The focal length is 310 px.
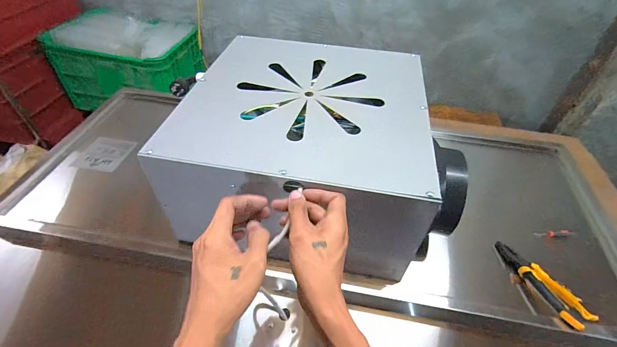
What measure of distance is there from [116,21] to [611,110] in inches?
74.36

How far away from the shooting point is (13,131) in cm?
120.9

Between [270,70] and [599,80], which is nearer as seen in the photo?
[270,70]

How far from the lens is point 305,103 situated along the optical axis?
51.6 centimetres

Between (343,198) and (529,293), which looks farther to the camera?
(529,293)

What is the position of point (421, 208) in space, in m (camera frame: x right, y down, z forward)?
(0.178, 0.055, 0.495)

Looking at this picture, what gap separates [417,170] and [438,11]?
1.04 meters

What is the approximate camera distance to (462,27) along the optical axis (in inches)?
47.21

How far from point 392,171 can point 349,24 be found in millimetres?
1047

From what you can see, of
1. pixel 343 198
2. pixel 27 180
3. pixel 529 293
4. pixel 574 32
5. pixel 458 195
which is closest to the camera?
pixel 343 198

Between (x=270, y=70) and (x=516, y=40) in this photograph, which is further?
(x=516, y=40)

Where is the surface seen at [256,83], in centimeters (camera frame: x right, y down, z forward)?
(-9.2, -15.9, 55.4)

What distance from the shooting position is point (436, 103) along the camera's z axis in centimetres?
138.4

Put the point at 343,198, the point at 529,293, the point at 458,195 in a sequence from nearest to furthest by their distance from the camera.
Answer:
the point at 343,198
the point at 458,195
the point at 529,293

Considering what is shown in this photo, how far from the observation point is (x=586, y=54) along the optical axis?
112.8 cm

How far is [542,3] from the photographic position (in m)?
1.09

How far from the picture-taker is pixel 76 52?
1.13m

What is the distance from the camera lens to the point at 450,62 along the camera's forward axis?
1.29m

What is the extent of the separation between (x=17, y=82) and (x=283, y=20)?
3.393ft

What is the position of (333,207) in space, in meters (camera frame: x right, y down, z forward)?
(0.029, 0.041, 0.374)

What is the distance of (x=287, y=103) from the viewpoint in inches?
20.40

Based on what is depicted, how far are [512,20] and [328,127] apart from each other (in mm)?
1090

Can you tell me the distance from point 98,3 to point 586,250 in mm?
1852
